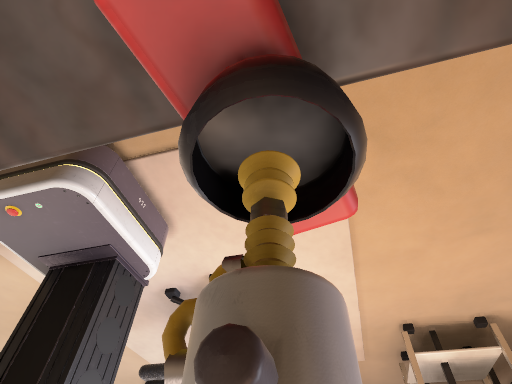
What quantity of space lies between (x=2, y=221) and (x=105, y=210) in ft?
1.196

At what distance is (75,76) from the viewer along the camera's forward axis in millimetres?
172

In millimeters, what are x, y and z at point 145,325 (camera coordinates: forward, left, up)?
(2079, 735, -888)

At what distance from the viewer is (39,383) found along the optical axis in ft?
2.820

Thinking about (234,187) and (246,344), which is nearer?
(246,344)

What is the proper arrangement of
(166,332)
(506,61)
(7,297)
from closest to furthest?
1. (166,332)
2. (506,61)
3. (7,297)

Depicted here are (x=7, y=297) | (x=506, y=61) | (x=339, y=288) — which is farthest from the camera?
(x=7, y=297)

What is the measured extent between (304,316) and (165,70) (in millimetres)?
112

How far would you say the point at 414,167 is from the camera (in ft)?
3.811

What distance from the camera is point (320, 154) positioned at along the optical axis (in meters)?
0.147

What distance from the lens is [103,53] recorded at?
16.3 centimetres

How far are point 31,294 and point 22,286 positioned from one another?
3.55 inches

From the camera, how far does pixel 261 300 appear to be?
0.213 feet

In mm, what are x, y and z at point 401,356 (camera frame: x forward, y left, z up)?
(2322, -1081, -1222)

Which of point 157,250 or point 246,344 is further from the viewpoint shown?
point 157,250

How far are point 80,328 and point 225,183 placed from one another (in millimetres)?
1042

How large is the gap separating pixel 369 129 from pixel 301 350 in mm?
1093

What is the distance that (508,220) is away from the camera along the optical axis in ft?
4.412

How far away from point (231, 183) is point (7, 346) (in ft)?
4.026

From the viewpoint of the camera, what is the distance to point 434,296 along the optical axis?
178.5 cm

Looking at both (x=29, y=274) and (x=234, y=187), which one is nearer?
(x=234, y=187)

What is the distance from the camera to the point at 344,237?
141.7cm

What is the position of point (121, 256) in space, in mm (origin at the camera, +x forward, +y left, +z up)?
(1148, 494, -237)
